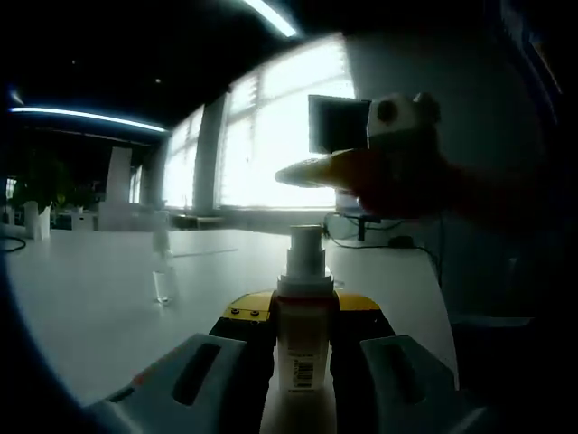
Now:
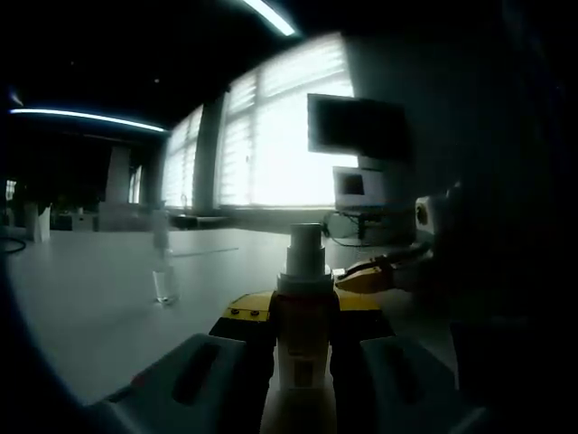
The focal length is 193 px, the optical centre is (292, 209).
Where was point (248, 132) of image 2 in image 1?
[249, 133]
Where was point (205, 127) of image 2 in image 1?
[206, 127]
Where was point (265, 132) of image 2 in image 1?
[265, 133]
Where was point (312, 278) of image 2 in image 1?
[312, 280]
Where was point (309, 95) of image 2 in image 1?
[310, 96]
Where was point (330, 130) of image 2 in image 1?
[331, 132]
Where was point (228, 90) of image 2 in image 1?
[229, 91]
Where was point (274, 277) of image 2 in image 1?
[274, 278]
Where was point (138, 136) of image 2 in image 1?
[139, 136]
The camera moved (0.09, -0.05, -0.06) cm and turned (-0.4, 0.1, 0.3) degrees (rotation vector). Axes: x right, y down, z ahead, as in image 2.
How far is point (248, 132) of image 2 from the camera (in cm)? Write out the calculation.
In image 1: (249, 133)
Lens distortion: too large to triangulate
Depth ≈ 197.2 cm
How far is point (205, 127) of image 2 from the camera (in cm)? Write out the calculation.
In image 1: (206, 127)
Lens distortion: too large to triangulate
Depth ≈ 251.1 cm
